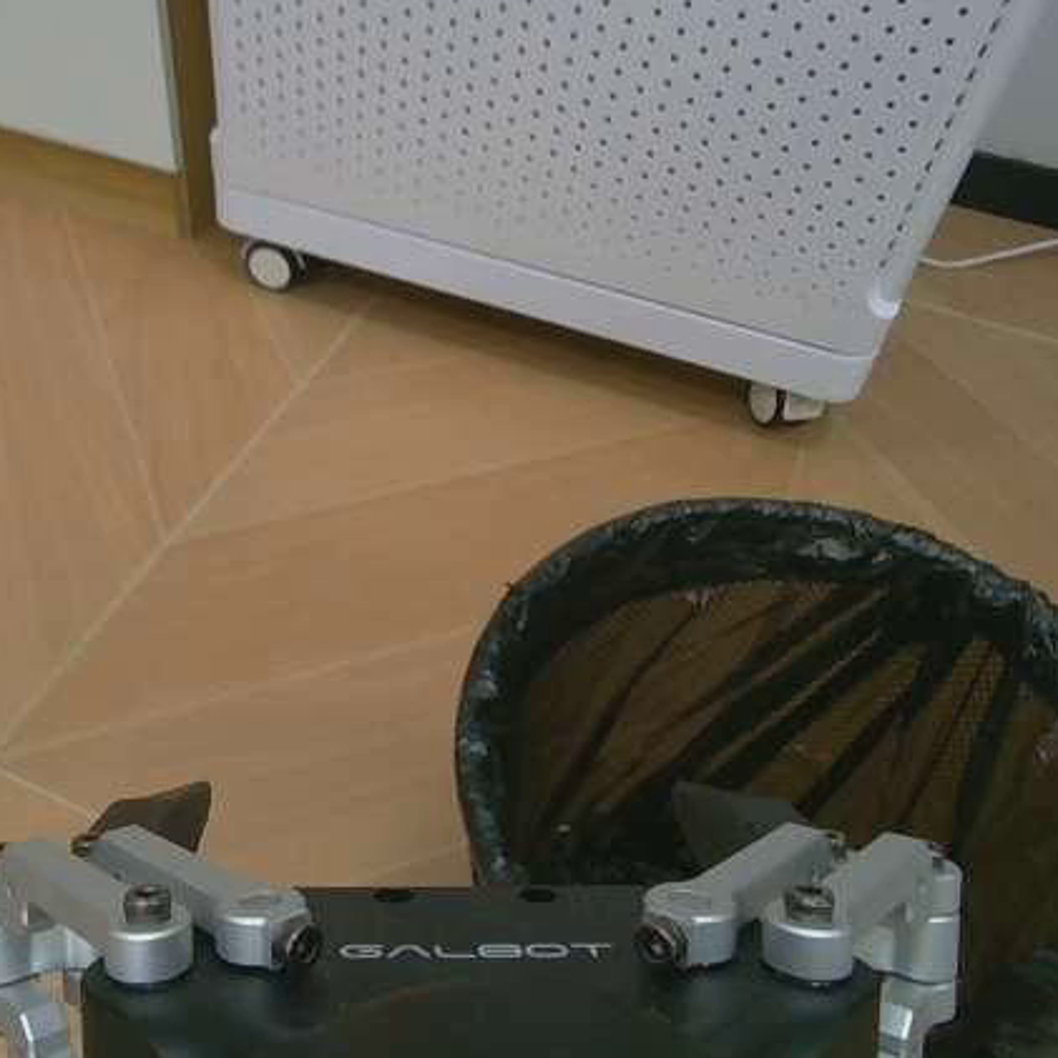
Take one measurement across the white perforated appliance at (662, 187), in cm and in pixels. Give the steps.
Actual size ≈ 56.4 cm
Endpoints: (217, 187), (953, 187)
Size in pixels = 953 - 217 = 736 px
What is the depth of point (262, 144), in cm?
80.9
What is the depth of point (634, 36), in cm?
63.7
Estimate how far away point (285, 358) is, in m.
0.853
